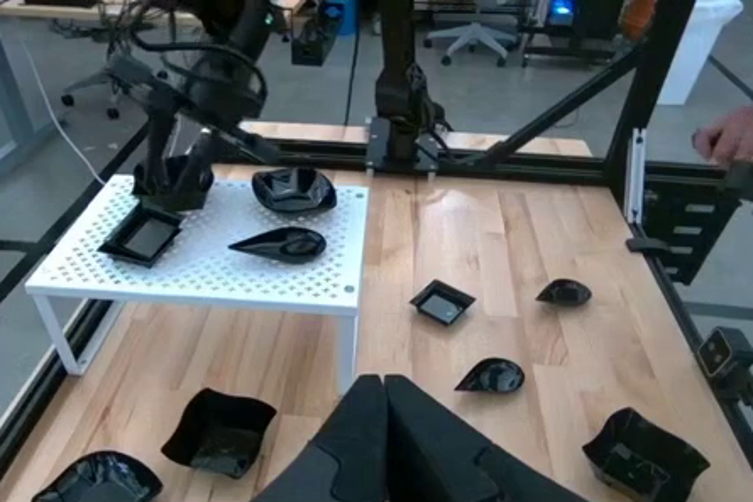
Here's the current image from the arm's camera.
(1) teleop check: sideways distance from claw to the small square black dish at pixel (214,445), in meters?
Solution: Left: 0.128 m
(2) Vertically, in the gripper's view, how far is the small square black dish at pixel (214,445) from the jaws' center line, in meters?
Solution: Down: 0.245 m
(3) Measured only along the gripper's pointing direction, how far away from the fingertips is the small square black dish at pixel (214,445), in meters?
Solution: 0.350 m
